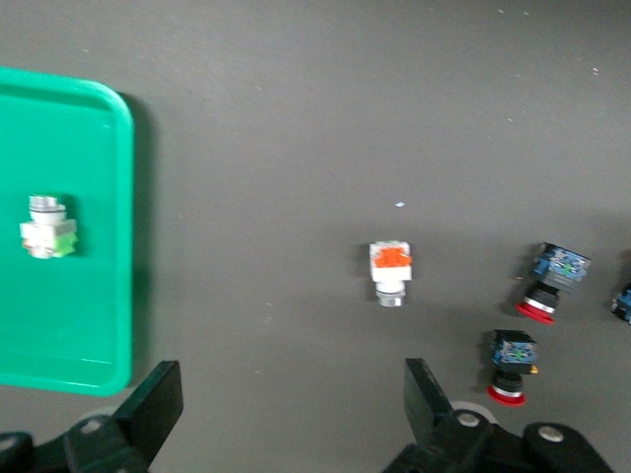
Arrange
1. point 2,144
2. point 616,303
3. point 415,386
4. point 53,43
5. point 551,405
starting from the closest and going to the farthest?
1. point 415,386
2. point 53,43
3. point 2,144
4. point 616,303
5. point 551,405

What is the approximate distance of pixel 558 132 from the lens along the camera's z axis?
1.202 feet

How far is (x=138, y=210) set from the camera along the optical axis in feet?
1.298

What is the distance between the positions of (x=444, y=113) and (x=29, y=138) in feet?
1.347

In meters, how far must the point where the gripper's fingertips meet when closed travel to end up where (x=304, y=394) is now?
0.308

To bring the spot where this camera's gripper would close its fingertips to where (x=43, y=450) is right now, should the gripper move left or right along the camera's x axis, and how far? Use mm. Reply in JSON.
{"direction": "left", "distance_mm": 65}

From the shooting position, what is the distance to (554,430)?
0.096 m

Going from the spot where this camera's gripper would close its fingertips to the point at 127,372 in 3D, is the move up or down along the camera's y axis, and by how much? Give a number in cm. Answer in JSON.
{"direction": "down", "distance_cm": 8.2}

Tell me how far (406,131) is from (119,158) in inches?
10.73

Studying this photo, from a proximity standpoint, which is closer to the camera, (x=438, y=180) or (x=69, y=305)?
(x=438, y=180)

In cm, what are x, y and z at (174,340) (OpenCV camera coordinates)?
(-16.5, 11.4, 43.4)

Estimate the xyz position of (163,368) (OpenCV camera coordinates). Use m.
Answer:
(-0.058, 0.048, 0.142)

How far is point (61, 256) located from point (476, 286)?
449 mm

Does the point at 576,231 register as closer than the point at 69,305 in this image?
Yes

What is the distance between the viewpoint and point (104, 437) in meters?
0.101

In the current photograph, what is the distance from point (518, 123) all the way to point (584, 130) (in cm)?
6.4

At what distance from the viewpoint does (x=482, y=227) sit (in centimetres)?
39.3

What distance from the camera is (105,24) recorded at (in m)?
0.351

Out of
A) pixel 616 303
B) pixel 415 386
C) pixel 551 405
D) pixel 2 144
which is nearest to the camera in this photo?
pixel 415 386

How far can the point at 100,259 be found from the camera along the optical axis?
0.408 m

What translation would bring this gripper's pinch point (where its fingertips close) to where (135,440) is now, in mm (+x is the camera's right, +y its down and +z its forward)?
(-45, -2, -50)

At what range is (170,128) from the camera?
37.4 centimetres

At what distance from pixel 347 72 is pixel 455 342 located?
0.308m

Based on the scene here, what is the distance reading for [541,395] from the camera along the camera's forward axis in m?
0.441

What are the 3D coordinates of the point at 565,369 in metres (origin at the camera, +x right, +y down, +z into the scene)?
(0.281, 0.146, 0.431)

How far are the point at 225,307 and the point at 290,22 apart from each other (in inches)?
11.61

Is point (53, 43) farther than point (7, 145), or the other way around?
point (7, 145)
